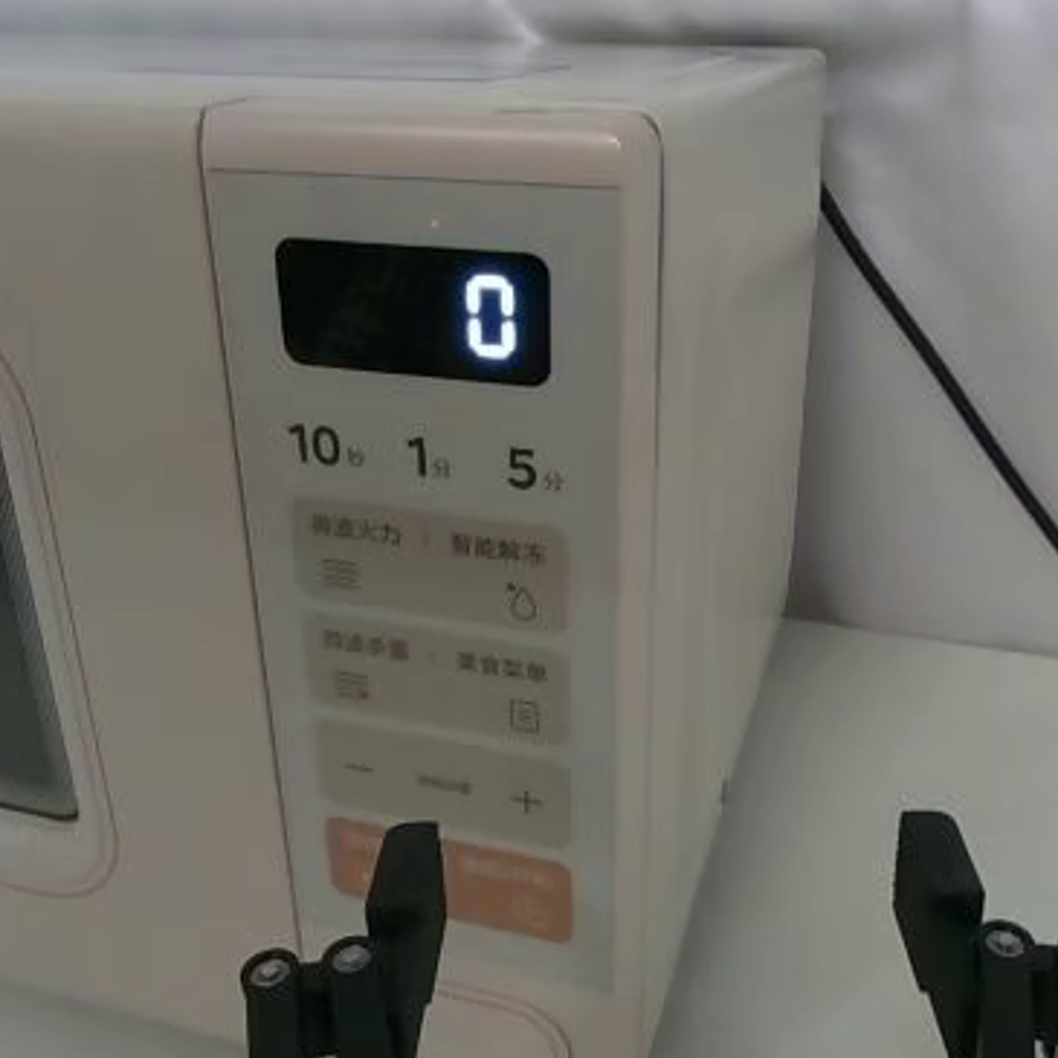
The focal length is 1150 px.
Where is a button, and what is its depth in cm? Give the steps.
Position in the image: (395, 772)
Opposite edges: (320, 756), (570, 809)
Size in the image = √((570 - 320)² + (809 - 756)²) = 256 px
Physical size ≈ 5.8 cm
Distance from the camera = focal length · physical size / size in the image = 1150 · 5.8 / 256 = 26.1 cm
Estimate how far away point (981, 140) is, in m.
0.436
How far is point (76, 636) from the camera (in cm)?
26.1
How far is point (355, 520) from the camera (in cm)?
22.5
